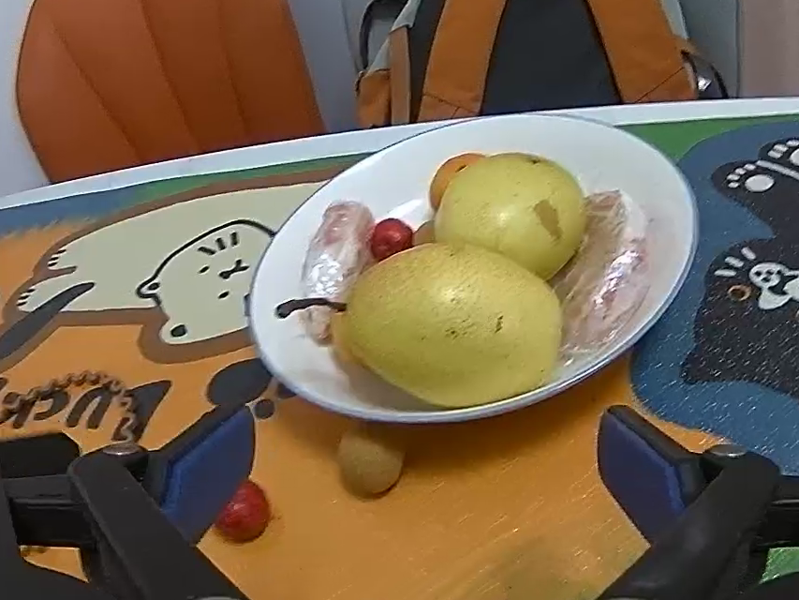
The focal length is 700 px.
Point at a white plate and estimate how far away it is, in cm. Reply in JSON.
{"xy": [602, 157], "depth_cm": 35.1}
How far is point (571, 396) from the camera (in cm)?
28.2
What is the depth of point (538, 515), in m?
0.243
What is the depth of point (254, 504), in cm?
26.4
